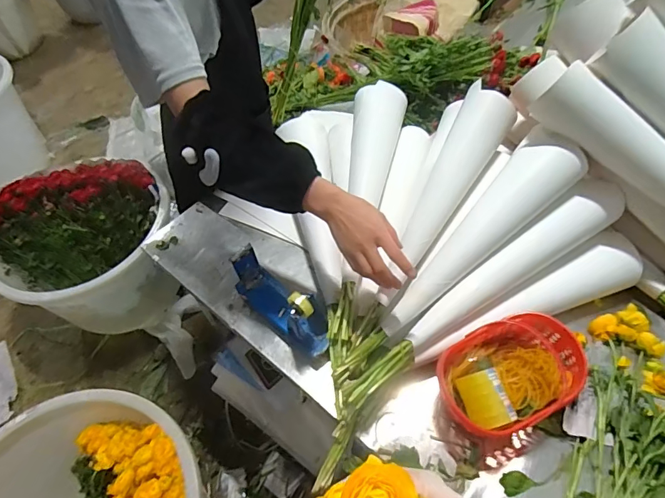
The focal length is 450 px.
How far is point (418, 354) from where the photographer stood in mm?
648

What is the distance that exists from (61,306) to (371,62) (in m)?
1.199

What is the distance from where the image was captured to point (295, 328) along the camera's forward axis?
70.7 centimetres

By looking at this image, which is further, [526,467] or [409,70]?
[409,70]

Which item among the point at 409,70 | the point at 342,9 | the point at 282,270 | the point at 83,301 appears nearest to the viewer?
the point at 282,270

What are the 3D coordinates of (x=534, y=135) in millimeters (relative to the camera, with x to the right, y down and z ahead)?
(320, -180, 706)

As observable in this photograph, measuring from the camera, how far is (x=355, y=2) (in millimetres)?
1967

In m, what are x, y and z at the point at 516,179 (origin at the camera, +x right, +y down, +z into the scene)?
(0.283, -0.108, 0.686)

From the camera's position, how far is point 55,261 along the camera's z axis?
1.510 meters

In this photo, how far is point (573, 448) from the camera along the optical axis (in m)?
0.627

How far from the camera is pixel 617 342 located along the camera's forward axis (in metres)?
0.707

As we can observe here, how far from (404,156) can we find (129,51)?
1.628 feet

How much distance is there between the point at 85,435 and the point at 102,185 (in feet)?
2.504

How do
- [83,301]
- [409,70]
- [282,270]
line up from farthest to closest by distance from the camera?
[83,301] → [409,70] → [282,270]

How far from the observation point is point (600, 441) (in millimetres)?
623

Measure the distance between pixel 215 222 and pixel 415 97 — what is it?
20.23 inches

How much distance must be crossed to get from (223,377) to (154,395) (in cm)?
47.3

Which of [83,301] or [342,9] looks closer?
[83,301]

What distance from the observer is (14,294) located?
136.0 cm

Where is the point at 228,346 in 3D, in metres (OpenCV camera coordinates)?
(-0.282, 0.265, 1.210)

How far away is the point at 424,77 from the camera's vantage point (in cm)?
93.4

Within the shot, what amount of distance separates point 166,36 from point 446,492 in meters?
0.613
